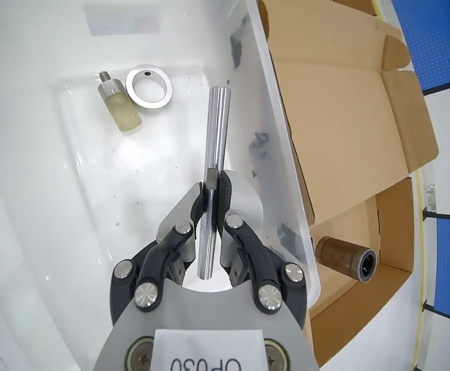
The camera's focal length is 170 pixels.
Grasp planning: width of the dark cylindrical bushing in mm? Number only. 48
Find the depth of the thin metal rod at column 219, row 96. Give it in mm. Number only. 111
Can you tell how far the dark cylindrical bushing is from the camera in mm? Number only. 231
